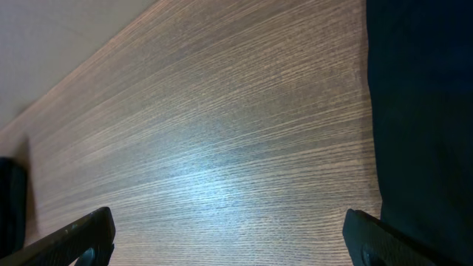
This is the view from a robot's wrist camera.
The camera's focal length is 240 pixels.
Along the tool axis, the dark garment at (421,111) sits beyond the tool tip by 6.7 cm.
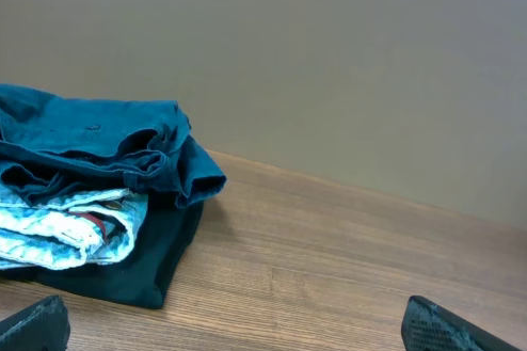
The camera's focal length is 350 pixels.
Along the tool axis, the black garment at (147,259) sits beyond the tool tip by 17.4 cm.
